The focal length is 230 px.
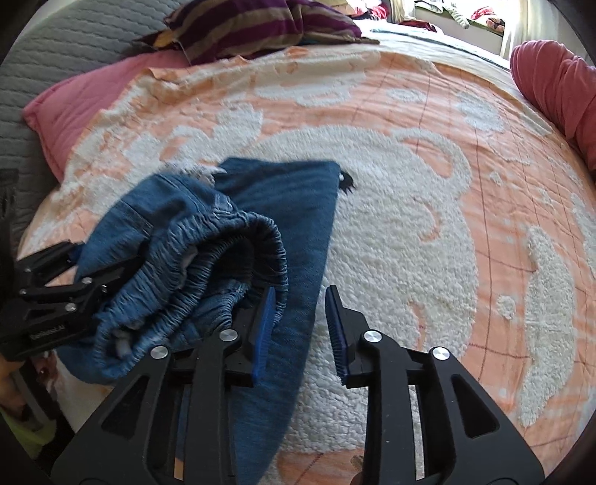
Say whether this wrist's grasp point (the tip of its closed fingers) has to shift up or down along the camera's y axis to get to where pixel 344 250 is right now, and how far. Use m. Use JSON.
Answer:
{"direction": "up", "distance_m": 0.028}

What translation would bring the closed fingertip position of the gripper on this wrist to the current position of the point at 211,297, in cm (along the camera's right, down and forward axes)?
(-5.0, -0.3, -0.9)

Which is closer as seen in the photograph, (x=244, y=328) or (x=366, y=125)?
(x=244, y=328)

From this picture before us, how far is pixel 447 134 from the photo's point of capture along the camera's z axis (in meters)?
0.218

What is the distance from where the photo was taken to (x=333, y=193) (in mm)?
161

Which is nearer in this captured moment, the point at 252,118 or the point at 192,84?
the point at 252,118

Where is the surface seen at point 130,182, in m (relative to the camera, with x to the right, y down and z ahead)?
(-0.237, -0.078, 0.255)

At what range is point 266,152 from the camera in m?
0.234

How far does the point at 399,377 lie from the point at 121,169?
0.422m

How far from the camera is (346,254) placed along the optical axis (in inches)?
6.09

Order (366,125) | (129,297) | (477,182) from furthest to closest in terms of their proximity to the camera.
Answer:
(366,125)
(477,182)
(129,297)

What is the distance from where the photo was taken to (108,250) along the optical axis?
12.5cm

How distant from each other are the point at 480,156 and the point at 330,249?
224 millimetres

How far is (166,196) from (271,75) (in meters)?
0.328

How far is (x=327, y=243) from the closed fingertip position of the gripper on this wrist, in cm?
4.1

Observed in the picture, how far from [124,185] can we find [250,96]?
24.6 centimetres

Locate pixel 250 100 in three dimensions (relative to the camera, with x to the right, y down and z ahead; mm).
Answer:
(-76, -221, 318)

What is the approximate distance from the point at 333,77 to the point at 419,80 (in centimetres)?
16.3

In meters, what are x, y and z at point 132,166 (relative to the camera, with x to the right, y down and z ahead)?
(-0.258, -0.111, 0.277)

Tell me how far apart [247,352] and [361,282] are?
0.307 ft

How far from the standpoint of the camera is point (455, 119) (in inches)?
9.22

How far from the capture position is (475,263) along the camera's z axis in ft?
0.448

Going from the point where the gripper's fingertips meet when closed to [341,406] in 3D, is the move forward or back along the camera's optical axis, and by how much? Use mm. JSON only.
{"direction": "back", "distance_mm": 29}

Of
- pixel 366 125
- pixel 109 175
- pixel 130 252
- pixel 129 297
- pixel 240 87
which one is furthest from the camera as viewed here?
pixel 240 87

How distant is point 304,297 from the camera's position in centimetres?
12.7

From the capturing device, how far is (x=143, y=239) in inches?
5.35

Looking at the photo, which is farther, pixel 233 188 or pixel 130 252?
pixel 233 188
